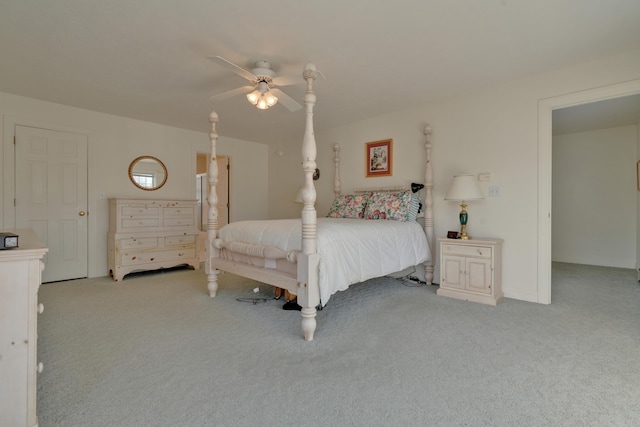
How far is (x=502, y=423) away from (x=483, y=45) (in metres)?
2.60

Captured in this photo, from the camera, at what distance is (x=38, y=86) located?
3363 millimetres

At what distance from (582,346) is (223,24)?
3.32m

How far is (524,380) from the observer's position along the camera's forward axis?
1.71m

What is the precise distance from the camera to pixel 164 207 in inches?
175

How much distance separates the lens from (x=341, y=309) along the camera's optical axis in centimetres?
294

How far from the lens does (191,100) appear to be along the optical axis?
374cm

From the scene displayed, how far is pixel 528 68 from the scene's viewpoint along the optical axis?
296cm

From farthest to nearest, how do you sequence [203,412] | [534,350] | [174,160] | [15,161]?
1. [174,160]
2. [15,161]
3. [534,350]
4. [203,412]

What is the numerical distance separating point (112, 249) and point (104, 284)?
1.62ft

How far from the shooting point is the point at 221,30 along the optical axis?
2270 mm

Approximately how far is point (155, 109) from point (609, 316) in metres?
5.35

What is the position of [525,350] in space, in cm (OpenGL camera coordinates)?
(136, -91, -206)

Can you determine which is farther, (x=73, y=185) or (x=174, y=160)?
(x=174, y=160)

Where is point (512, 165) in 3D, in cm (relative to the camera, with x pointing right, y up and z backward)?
(203, 51, -329)

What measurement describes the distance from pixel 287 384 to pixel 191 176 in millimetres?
4303

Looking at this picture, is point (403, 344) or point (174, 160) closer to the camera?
point (403, 344)

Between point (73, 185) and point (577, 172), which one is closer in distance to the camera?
point (73, 185)

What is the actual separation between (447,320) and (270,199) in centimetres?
435

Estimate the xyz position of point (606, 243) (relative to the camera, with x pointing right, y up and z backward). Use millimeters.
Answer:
(4627, -485, -5031)

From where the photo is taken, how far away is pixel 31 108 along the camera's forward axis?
149 inches

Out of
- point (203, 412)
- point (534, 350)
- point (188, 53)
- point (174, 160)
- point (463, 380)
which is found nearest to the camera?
point (203, 412)

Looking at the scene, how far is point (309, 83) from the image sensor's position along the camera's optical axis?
7.52 feet
